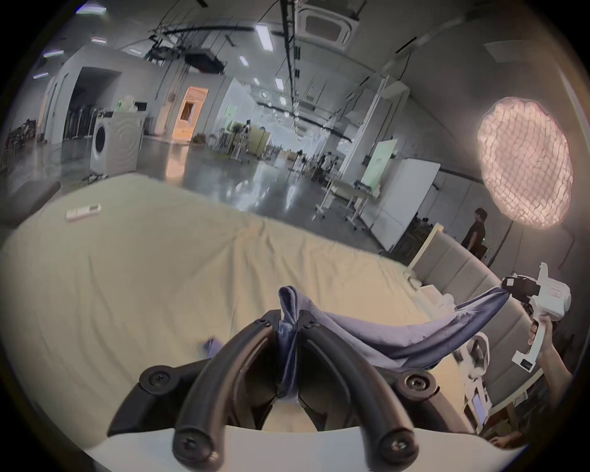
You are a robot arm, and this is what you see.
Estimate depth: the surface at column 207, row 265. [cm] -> Approximately 35 cm.
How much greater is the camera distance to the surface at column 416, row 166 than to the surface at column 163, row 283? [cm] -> Approximately 229 cm.
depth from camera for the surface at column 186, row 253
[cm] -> Approximately 35 cm.
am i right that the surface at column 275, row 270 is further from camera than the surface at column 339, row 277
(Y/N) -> N.
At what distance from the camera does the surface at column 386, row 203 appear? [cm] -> Approximately 323 cm.
